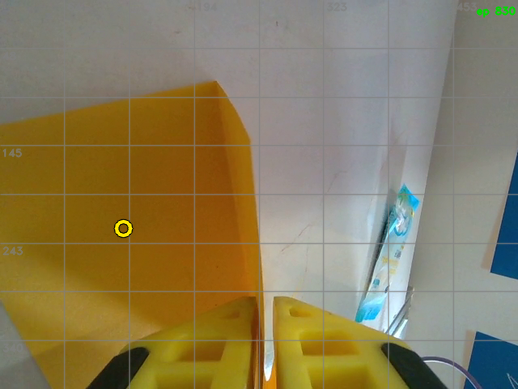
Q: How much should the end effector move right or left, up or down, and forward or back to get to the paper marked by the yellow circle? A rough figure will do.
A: Left: 5 cm, then up: 1 cm, then forward: 3 cm.
